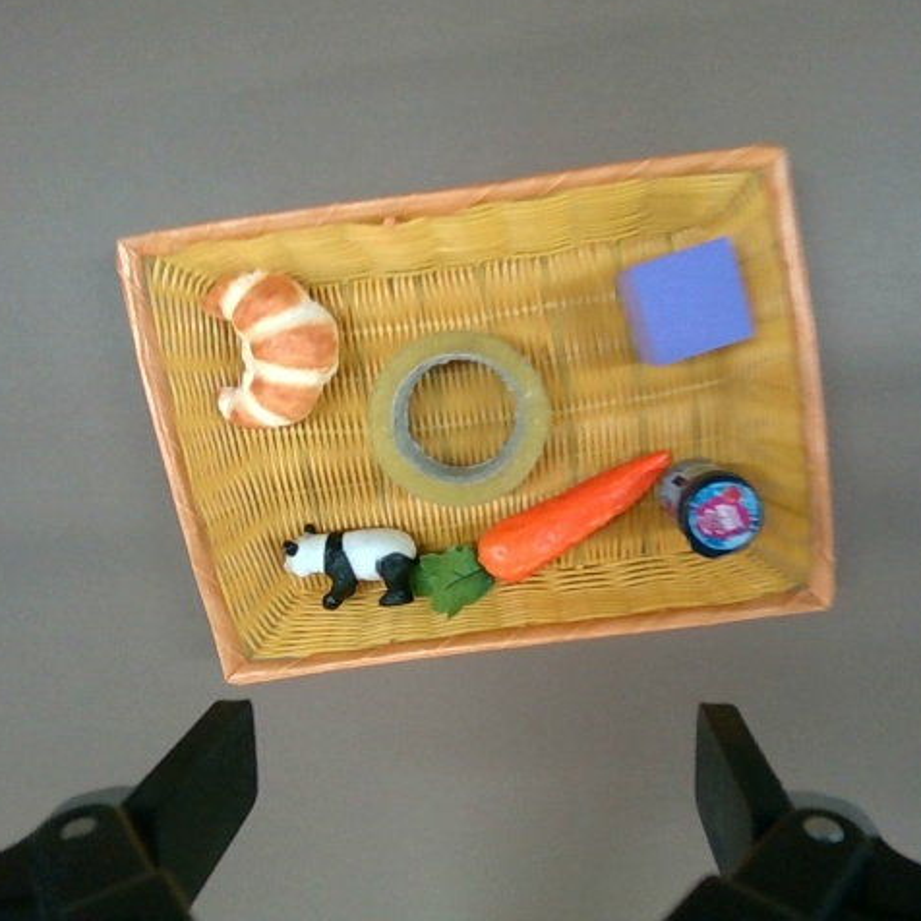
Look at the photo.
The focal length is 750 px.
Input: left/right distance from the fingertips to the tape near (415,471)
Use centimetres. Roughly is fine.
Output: Left: 6 centimetres
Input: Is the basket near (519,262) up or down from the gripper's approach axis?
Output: Up
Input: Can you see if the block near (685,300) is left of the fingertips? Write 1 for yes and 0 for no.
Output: 0
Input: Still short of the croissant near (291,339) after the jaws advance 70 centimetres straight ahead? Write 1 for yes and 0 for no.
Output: 0
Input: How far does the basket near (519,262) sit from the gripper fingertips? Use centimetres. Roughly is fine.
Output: 39 centimetres
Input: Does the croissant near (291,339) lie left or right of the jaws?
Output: Left
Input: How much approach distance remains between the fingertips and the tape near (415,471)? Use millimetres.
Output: 311 millimetres
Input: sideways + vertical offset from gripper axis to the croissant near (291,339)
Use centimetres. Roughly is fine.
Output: Left: 13 centimetres, up: 11 centimetres
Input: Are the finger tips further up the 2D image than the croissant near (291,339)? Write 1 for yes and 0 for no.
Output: 0
